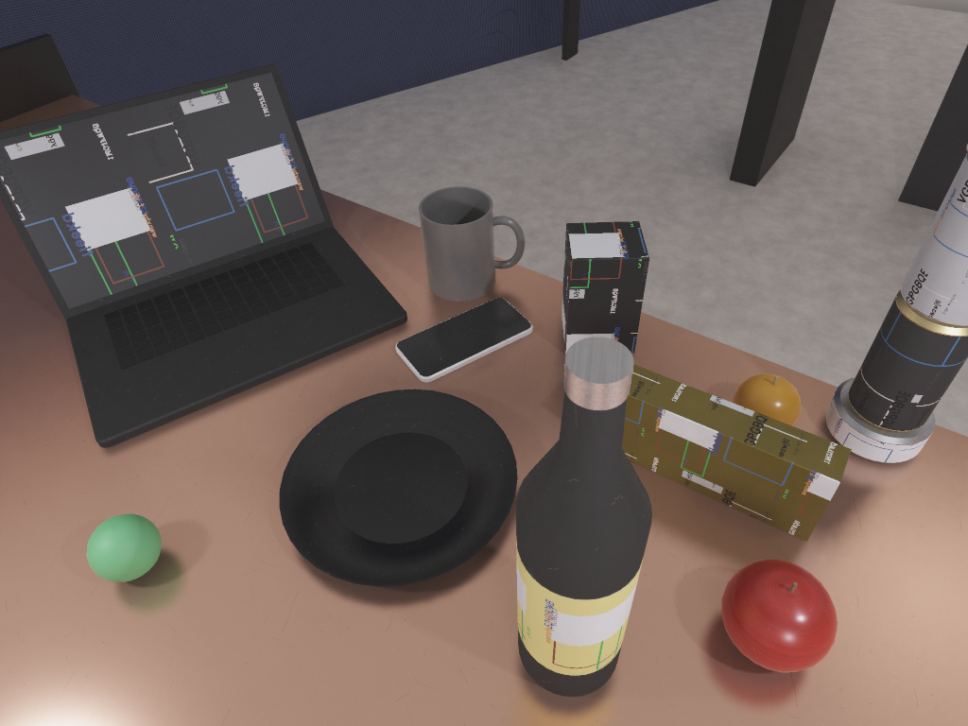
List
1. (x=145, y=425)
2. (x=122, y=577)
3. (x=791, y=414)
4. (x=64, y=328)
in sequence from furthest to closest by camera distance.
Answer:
(x=64, y=328), (x=145, y=425), (x=791, y=414), (x=122, y=577)

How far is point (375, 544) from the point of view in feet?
1.854

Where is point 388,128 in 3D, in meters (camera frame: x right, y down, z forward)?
(-0.431, -1.067, 3.010)

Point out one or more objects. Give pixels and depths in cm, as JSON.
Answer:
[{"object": "can", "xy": [907, 369], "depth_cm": 54.2}, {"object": "bottle", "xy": [581, 530], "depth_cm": 33.9}]

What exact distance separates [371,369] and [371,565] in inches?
9.64

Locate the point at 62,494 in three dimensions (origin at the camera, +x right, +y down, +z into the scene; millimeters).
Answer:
(-396, 124, 623)

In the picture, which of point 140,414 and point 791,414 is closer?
point 791,414

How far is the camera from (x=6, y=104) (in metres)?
1.238

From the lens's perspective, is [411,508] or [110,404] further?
[110,404]

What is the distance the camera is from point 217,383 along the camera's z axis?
704 millimetres

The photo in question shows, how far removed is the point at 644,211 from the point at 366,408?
1.989 meters

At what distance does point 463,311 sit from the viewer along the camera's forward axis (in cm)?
79.0

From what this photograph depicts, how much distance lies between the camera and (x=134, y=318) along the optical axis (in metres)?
0.787

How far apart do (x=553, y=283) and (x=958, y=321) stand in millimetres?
426

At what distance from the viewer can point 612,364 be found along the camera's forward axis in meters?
0.291

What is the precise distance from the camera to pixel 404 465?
0.626m

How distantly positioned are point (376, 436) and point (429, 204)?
29.5 cm

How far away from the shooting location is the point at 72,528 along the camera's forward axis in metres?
0.596
